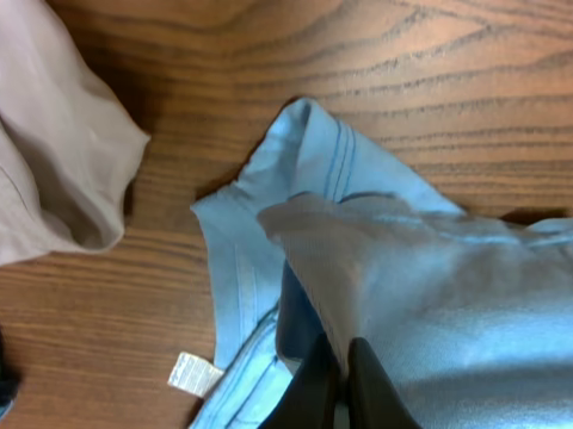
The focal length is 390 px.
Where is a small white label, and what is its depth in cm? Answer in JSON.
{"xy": [195, 375], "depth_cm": 22.8}
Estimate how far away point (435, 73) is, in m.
0.179
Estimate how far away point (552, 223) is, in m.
0.209
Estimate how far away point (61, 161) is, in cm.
15.6
